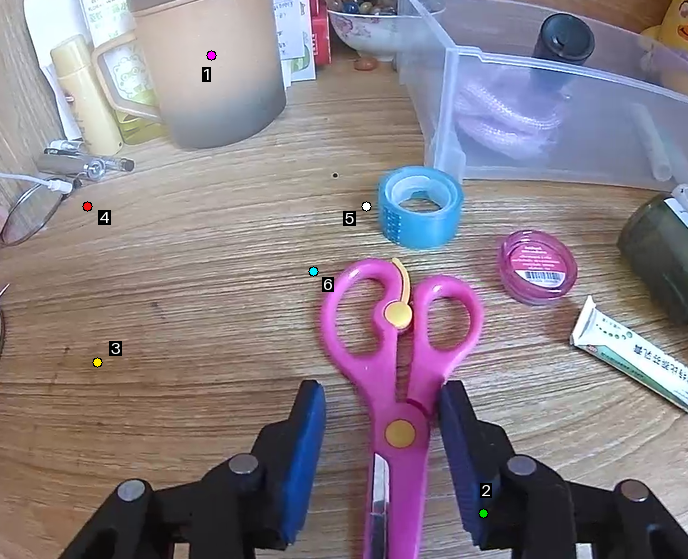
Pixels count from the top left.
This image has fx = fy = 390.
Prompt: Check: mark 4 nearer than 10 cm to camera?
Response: no

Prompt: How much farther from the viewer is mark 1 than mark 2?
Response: approx. 12.1 cm

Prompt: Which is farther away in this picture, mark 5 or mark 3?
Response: mark 5

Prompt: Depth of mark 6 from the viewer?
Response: approx. 16.5 cm

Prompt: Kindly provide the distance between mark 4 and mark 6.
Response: approx. 17.5 cm

